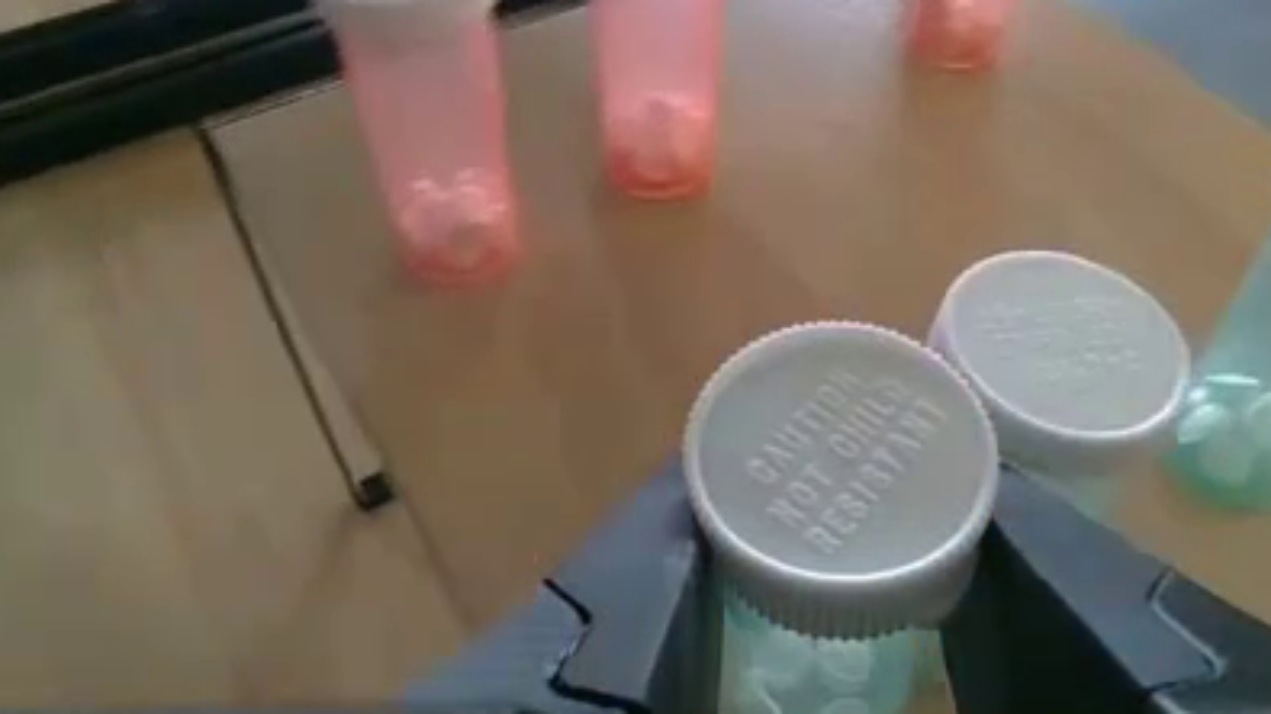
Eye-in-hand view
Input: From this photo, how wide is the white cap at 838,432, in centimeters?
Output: 2.6 cm
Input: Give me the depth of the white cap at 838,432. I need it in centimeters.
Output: 9.0 cm
